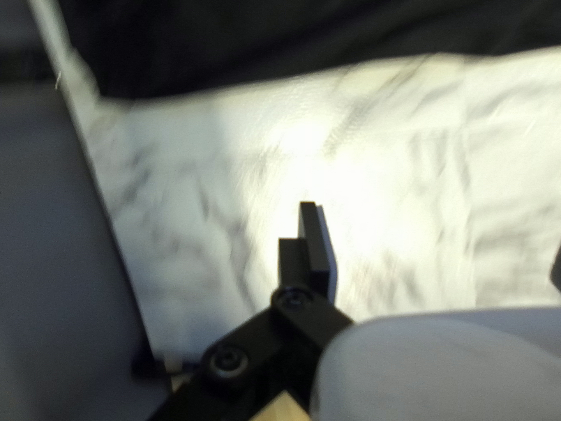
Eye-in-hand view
Q1. Depth estimate for pixel (488, 375), please. (in centimetres) Tell me briefly.
A1. Maybe 6.6 centimeters.

Q2. Determine whether pixel (468, 131) is positioned at a distance of less than 80 centimeters from the camera. Return a boolean.
A2. true

Q3. What's the camera depth reading for pixel (399, 199) (centimetres)? Tell me briefly.
A3. Around 44.4 centimeters.

Q4. How far off is pixel (217, 373) from whoever took this picture (centimetres)? Answer in a sentence.
A4. I'd say 8.8 centimeters.

Q5. Are the camera and pixel (118, 229) more than 100 centimeters apart? Return a boolean.
A5. false

Q6. Camera distance of pixel (258, 309) (centimetres)? Answer in a sentence.
A6. It's roughly 55.9 centimeters from the lens.

